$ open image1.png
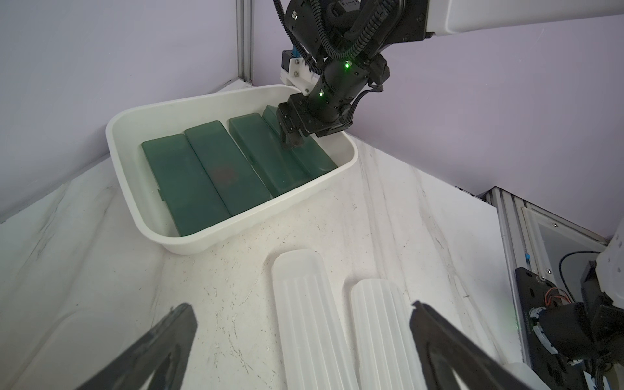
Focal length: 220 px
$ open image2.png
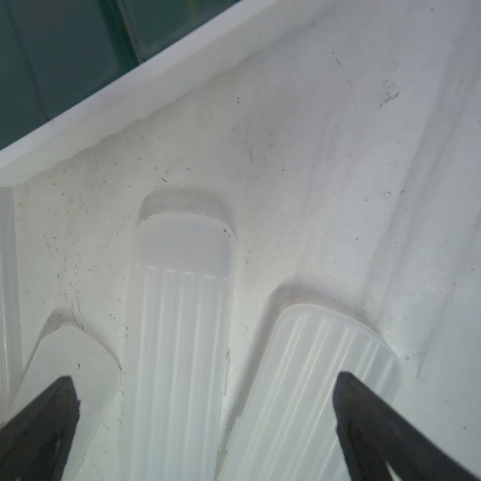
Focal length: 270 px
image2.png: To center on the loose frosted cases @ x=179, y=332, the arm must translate left.
